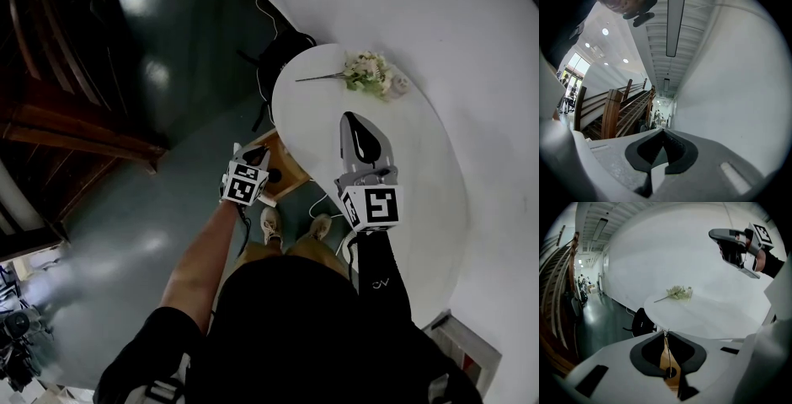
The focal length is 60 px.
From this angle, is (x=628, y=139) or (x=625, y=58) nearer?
(x=628, y=139)

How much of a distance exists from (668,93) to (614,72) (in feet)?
10.179

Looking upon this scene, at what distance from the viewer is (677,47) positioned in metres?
1.128

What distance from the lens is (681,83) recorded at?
7.734 feet

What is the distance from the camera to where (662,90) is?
3853mm

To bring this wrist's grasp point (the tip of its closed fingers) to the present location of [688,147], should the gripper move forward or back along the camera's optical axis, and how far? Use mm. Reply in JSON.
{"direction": "back", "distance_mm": 62}

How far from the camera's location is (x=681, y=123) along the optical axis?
1.657m

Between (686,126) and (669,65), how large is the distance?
186.4cm

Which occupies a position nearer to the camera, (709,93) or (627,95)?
(709,93)

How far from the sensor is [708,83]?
2.268ft

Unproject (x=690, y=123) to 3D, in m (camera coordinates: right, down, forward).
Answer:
(0.538, 0.477, 1.083)

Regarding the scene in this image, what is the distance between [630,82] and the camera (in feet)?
11.039

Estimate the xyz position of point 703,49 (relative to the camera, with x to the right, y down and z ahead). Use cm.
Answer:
(71.6, -91.0, 77.8)

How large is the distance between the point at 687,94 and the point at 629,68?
3179 millimetres

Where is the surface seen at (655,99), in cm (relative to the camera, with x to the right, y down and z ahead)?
(-56.5, -1.8, 402.2)

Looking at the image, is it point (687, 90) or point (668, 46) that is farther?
point (687, 90)

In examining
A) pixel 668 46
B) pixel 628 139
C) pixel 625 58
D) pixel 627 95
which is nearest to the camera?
pixel 628 139

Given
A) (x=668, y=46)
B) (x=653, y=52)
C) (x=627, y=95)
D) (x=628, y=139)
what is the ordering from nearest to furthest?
(x=628, y=139) < (x=668, y=46) < (x=653, y=52) < (x=627, y=95)

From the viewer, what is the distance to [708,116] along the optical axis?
0.605 metres

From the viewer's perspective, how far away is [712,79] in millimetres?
606

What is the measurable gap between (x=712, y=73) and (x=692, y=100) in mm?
665

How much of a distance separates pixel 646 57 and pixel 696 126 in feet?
6.334

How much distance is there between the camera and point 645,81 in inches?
177.16

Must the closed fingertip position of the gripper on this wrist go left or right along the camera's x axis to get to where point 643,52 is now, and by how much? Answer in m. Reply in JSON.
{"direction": "left", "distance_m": 0.480}

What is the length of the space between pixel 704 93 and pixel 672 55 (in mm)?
965

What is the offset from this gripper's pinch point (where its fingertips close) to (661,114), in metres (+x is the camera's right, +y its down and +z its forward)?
(-0.125, 0.941, 3.820)

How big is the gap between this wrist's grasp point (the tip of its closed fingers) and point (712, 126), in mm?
707
